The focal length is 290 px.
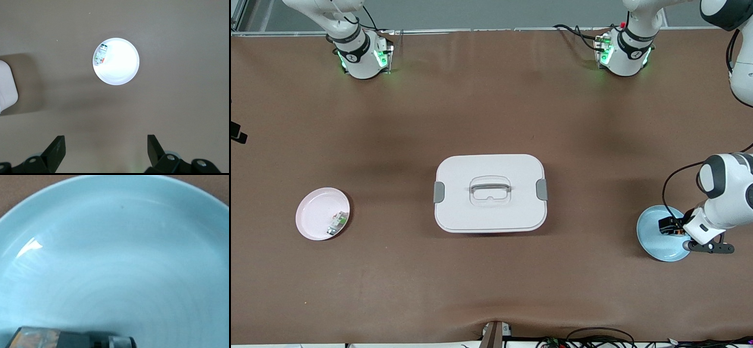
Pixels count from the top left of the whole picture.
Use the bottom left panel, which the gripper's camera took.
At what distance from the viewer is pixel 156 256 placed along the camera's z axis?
0.169 meters

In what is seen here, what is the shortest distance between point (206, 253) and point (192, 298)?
0.027m

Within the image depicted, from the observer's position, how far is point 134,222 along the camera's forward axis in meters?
0.166

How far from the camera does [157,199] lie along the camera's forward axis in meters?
0.162

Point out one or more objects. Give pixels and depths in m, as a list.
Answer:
- light blue plate (152, 250): 0.169 m

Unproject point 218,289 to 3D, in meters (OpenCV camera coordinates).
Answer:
(0.060, 0.016, 0.173)

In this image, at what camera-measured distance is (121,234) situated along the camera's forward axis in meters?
0.166

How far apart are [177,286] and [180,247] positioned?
22 mm

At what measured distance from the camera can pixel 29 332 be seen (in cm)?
16.1

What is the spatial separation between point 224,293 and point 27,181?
0.130 m

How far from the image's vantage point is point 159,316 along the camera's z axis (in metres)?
0.174

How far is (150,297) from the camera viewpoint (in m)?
0.172

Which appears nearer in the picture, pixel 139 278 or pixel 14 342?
pixel 14 342

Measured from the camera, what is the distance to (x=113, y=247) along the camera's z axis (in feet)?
0.547

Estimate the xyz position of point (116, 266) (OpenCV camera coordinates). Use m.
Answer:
(0.001, 0.003, 0.168)

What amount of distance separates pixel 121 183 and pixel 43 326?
9.2cm

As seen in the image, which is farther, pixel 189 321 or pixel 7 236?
pixel 189 321
